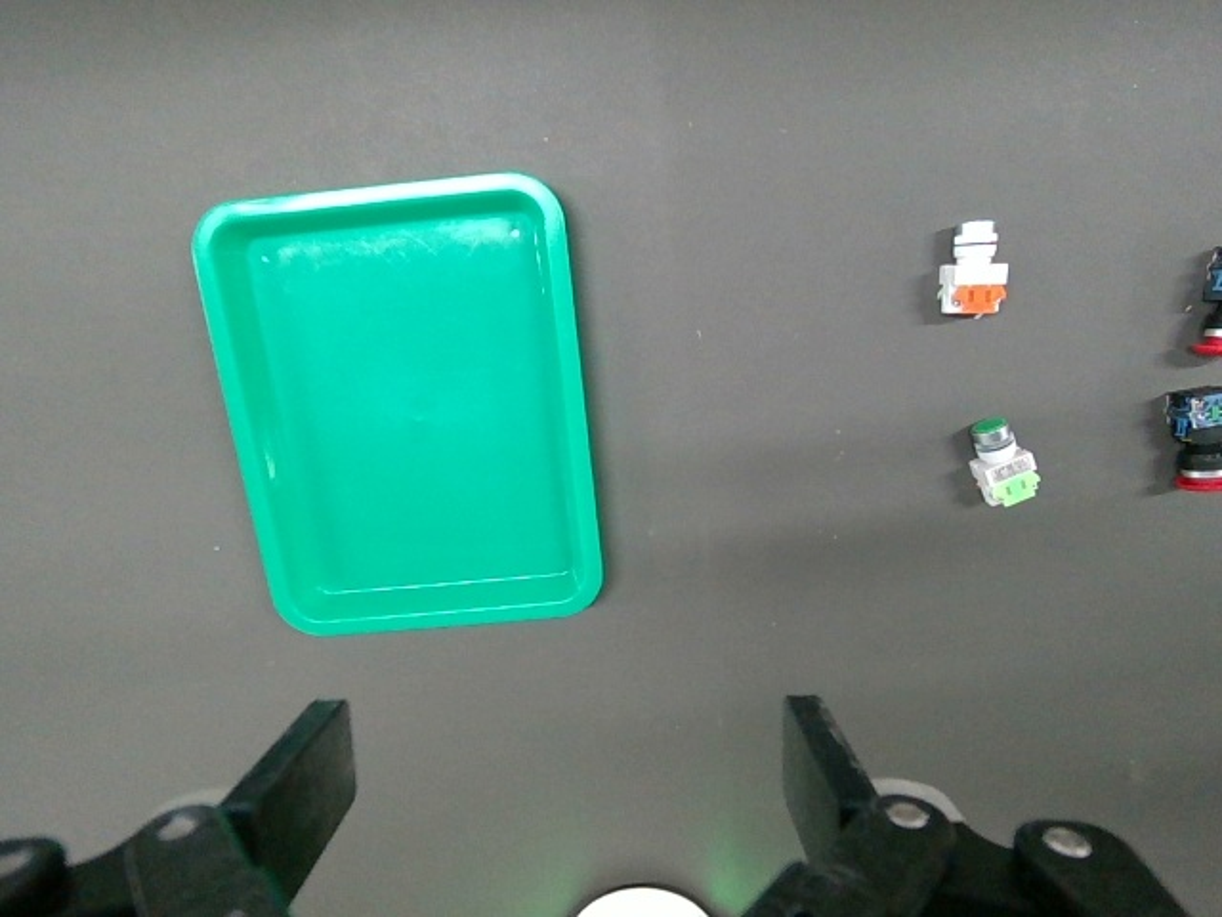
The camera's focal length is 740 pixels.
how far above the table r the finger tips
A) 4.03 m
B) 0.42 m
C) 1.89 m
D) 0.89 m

B

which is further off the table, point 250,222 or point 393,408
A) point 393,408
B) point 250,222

B

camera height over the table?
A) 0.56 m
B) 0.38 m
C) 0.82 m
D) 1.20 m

A

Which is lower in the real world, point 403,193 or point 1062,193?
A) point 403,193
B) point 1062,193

B

